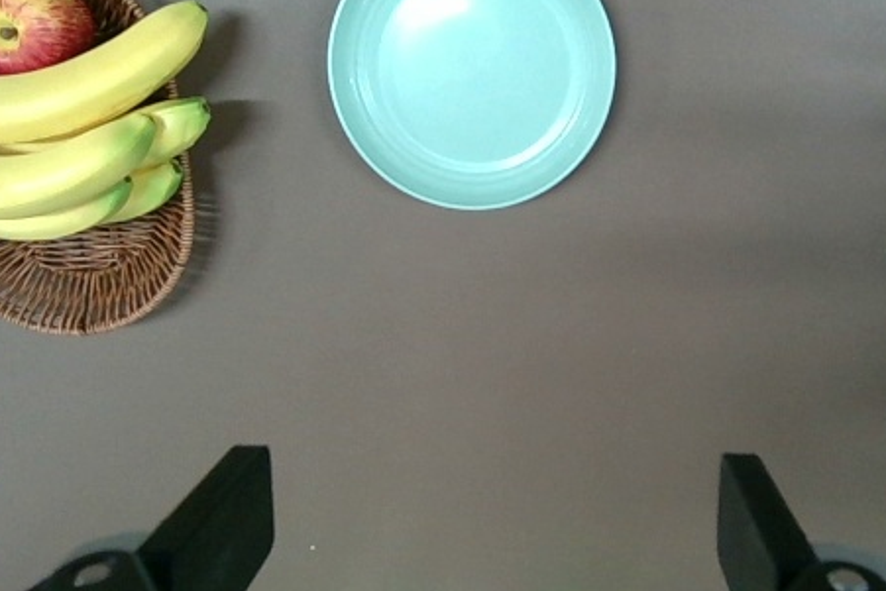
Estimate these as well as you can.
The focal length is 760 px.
How far must the end effector travel sideways and vertically to aim directly at the plate at [470, 38]?
(A) right by 4.3 cm, up by 14.9 cm
(B) left by 4.3 cm, up by 14.9 cm
(C) left by 4.3 cm, down by 14.9 cm
(D) right by 4.3 cm, down by 14.9 cm
B
